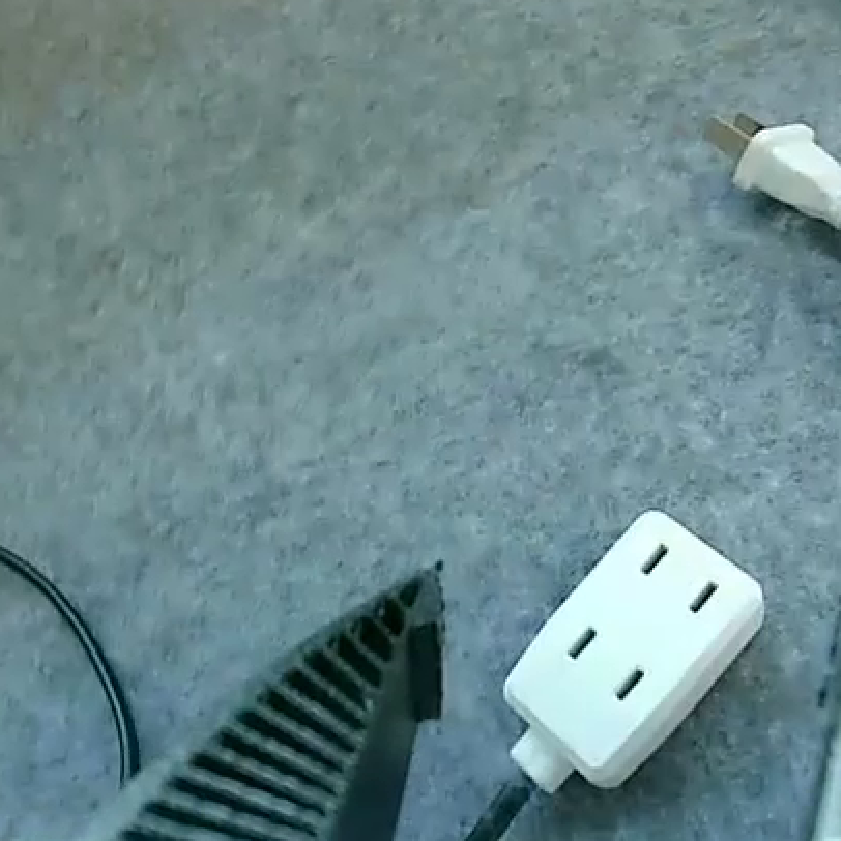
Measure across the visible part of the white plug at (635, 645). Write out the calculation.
Real span ≈ 5.7 cm
Opposite edges: (526, 771), (717, 553)
Span in pixels = √((717 − 526)² + (771 − 553)²) = 290 px
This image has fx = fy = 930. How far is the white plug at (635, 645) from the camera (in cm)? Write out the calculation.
Distance from the camera = focal length × real span / span in pixels = 930 × 5.7 / 290 = 18.3 cm
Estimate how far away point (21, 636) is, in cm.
23.8
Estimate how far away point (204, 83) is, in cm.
29.0
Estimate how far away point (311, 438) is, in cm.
23.7
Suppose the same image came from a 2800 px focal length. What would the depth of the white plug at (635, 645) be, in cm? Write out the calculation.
Distance from the camera = focal length × real span / span in pixels = 2800 × 5.7 / 290 = 55.0 cm
